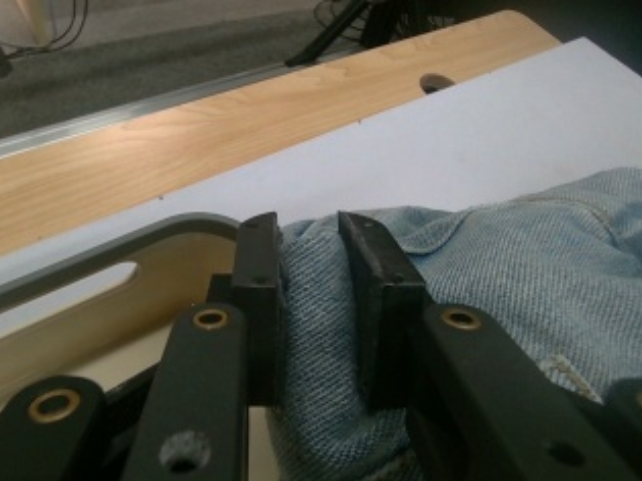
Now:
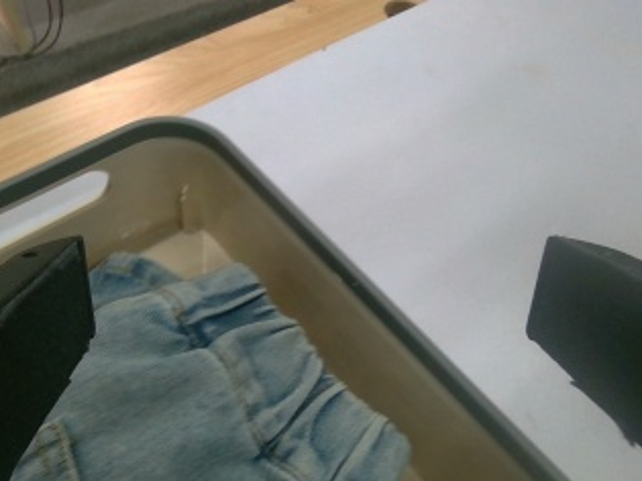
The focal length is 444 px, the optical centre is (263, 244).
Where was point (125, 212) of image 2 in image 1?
[146, 296]
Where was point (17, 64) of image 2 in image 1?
[32, 56]
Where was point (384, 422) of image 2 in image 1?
out of view
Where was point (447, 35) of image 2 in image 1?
[481, 122]
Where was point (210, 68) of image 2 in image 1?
[242, 123]
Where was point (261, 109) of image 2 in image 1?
[292, 180]
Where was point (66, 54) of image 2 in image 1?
[84, 53]
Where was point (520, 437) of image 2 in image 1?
out of view
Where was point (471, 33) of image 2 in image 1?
[505, 122]
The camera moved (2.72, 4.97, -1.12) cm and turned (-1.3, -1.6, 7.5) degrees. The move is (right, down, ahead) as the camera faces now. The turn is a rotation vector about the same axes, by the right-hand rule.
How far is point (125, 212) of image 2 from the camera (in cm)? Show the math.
In image 1: (146, 296)
Lens distortion: small
Corrected for the turn = (146, 296) rotated by (1.3, 1.6, -7.5) degrees = (166, 299)
Shift in y = 299 - 212 = 87 px
Pixels from centre = 299 - 244 = 55 px
Depth = (focal length × move down - pixels from centre × move ahead) / shift = (444 × 4.97 - 55 × (-1.12)) / 87 = (2206.68 - (-61.6)) / 87 = 2268.28 / 87 = 26.1 cm
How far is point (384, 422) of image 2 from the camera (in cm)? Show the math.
In image 1: out of view, so can't triangulate
Estimated depth ≈ 18.6 cm
